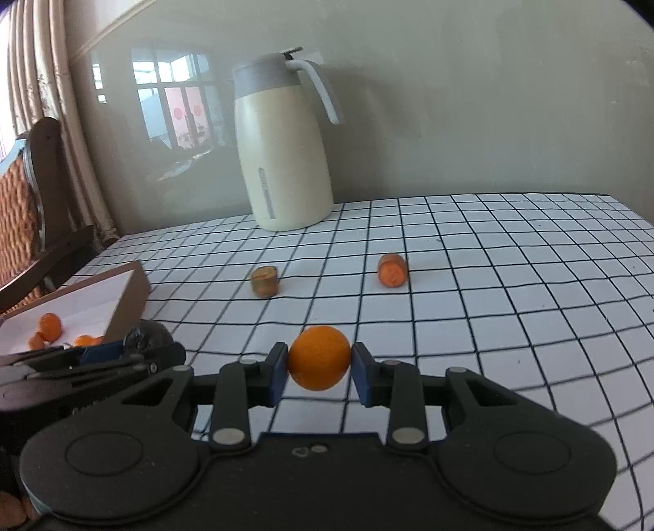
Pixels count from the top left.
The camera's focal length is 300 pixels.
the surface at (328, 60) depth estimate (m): 0.424
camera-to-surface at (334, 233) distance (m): 0.421
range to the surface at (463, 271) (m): 0.289
